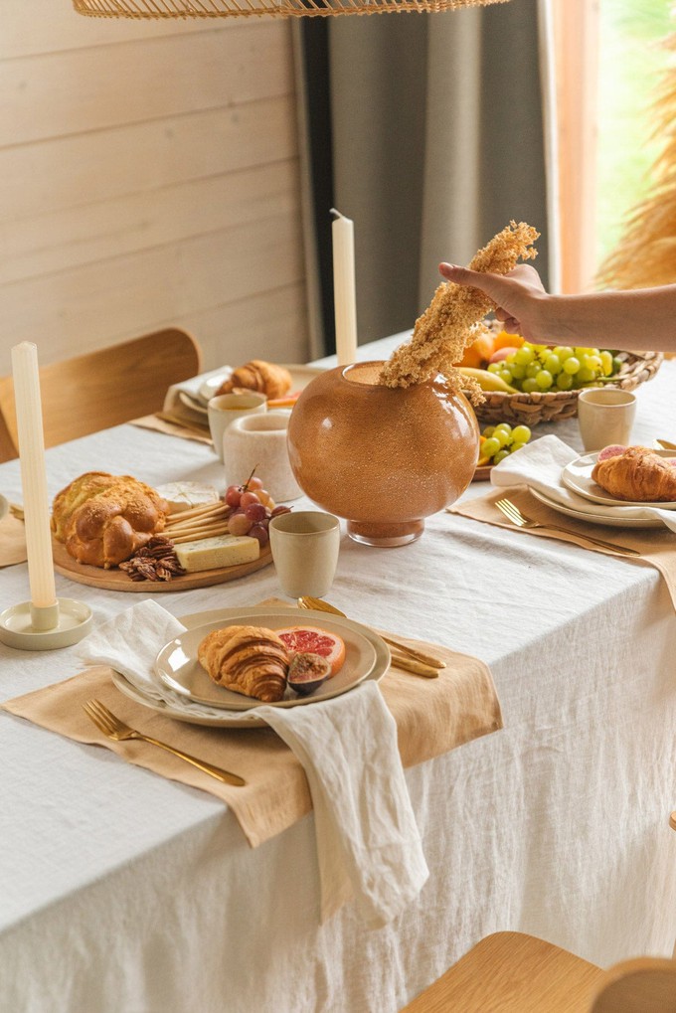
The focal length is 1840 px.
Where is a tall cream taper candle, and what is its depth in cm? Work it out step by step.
Pixel: (33, 475)
Edge pixels: (22, 341), (55, 623)
Span in the image = √((55 - 22)² + (623 - 341)²) = 284 px
Actual span ≈ 30.8 cm
Depth = focal length · actual span / span in the image = 1840 · 30.8 / 284 = 199.5 cm
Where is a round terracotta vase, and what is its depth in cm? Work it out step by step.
Pixel: (381, 450)
Edge pixels: (290, 424), (470, 477)
Span in the image = √((470 - 290)² + (477 - 424)²) = 188 px
Actual span ≈ 23.0 cm
Depth = focal length · actual span / span in the image = 1840 · 23.0 / 188 = 225.1 cm
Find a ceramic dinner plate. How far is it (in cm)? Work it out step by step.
Pixel: (260, 618)
Edge pixels: (133, 699), (374, 632)
Span in the image = √((374 - 133)² + (699 - 632)²) = 250 px
Actual span ≈ 25.7 cm
Depth = focal length · actual span / span in the image = 1840 · 25.7 / 250 = 189.2 cm
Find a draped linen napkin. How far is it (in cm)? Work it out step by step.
Pixel: (330, 771)
Edge pixels: (130, 607), (427, 875)
Span in the image = √((427 - 130)² + (875 - 607)²) = 400 px
Actual span ≈ 39.2 cm
Depth = focal length · actual span / span in the image = 1840 · 39.2 / 400 = 180.3 cm
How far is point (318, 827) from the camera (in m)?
1.789
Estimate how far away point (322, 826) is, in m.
1.791
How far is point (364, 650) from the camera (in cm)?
194.3
